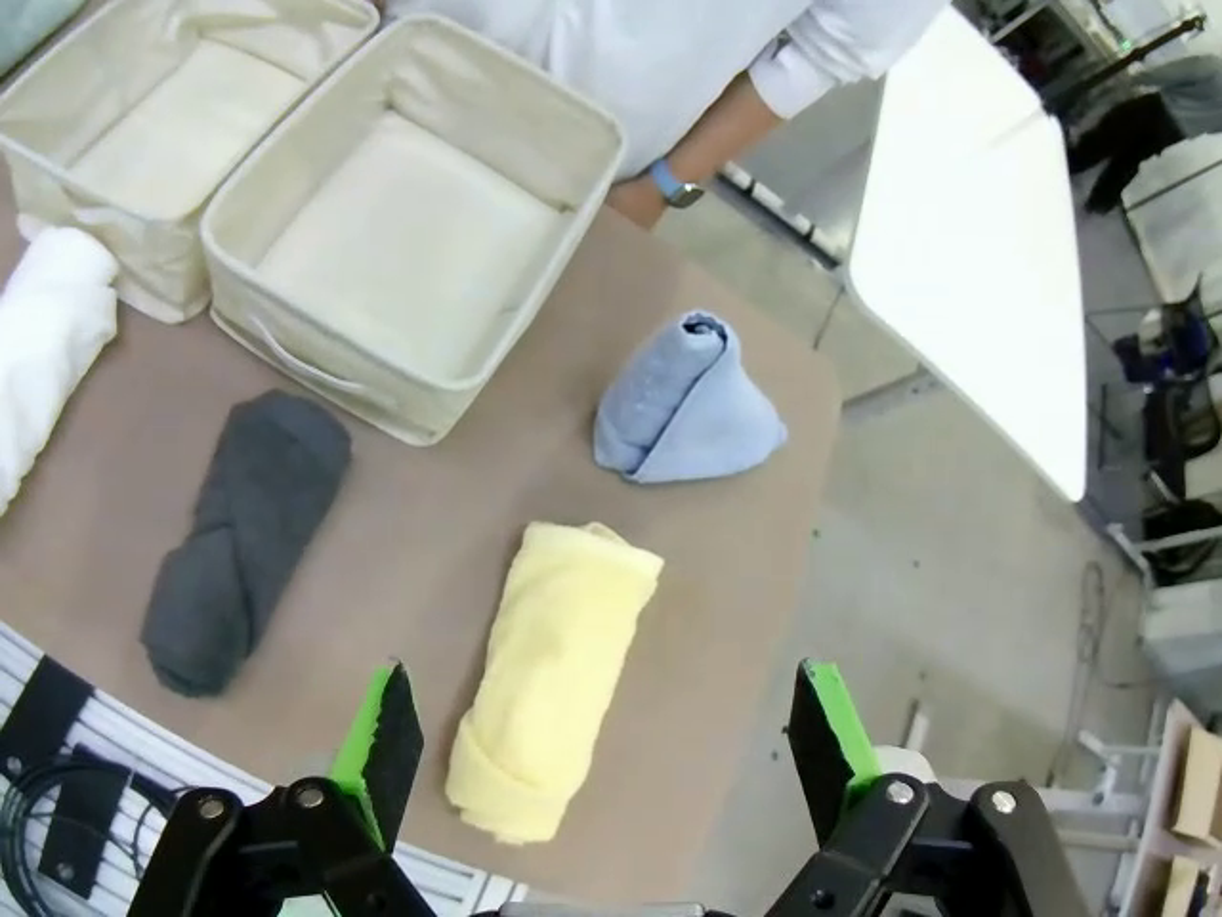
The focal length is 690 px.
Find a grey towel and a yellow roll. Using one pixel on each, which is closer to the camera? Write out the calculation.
Grey towel: pixel (281, 457), depth: about 41.4 cm
Yellow roll: pixel (579, 587), depth: about 49.3 cm
Compare the depths: 41.4 < 49.3
Closer: grey towel
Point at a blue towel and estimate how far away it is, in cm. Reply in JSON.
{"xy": [684, 415], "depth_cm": 50.5}
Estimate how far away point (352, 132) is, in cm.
52.0
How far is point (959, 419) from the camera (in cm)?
229.7
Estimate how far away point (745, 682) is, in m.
0.614
